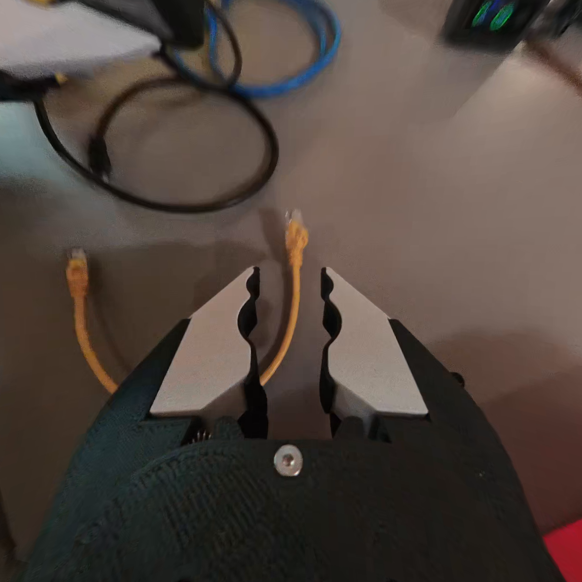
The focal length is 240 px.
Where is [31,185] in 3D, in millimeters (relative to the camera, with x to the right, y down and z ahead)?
(-213, -87, 201)

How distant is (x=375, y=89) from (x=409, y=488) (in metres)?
0.316

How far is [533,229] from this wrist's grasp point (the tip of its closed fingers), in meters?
0.215

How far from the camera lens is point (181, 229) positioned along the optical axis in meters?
0.195

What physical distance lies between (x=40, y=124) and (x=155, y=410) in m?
0.280

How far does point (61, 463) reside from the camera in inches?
5.89

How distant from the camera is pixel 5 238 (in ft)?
0.615

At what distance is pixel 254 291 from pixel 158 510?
92 mm

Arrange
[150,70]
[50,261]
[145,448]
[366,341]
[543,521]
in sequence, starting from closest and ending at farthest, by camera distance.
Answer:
[145,448], [366,341], [543,521], [50,261], [150,70]

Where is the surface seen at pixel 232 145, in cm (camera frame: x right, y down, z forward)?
(-5.3, -13.1, 22.0)

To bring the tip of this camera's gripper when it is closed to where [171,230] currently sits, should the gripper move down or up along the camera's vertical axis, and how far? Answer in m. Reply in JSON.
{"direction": "up", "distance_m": 0.035}

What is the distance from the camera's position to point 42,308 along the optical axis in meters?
0.174

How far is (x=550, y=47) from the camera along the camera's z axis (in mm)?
268

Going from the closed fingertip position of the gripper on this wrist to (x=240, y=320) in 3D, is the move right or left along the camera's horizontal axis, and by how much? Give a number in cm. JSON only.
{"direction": "left", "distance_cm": 1.9}

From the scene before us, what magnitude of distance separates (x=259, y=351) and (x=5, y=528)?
0.172 meters

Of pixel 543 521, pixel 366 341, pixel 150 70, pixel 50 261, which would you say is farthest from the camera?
pixel 150 70

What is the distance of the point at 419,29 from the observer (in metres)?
0.270

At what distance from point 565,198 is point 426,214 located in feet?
0.424

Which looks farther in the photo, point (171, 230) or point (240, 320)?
point (171, 230)

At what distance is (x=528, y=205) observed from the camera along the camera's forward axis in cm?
21.2

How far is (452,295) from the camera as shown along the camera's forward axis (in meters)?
0.188

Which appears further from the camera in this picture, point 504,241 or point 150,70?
point 150,70

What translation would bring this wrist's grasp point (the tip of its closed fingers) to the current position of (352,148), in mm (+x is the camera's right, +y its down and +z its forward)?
(57, -117, 70)

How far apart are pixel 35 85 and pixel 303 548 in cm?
23.1

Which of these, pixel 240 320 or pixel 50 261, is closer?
pixel 240 320

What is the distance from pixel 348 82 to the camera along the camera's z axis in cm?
24.5

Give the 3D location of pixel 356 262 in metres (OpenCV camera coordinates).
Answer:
(0.052, -0.022, 0.193)
